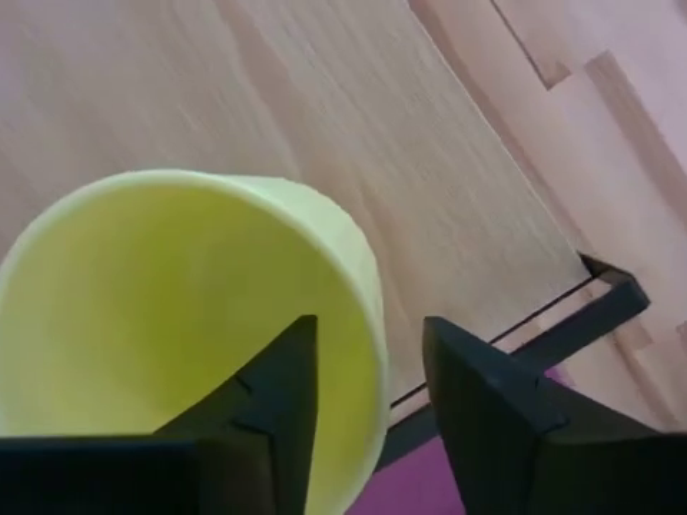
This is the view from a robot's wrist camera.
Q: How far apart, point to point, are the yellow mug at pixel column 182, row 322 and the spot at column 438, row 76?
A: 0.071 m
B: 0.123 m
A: B
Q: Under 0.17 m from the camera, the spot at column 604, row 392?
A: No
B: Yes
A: A
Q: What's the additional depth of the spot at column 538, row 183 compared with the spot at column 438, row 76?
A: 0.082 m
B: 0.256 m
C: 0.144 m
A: C
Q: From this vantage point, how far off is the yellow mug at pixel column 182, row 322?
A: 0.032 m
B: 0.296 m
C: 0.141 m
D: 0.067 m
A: C
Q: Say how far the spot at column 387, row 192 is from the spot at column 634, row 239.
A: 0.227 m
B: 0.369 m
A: A
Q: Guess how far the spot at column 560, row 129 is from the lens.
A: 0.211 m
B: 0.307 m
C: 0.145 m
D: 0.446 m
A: B
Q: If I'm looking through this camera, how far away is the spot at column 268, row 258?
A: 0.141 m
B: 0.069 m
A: A
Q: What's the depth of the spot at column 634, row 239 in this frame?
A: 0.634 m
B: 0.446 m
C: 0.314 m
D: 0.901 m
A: C
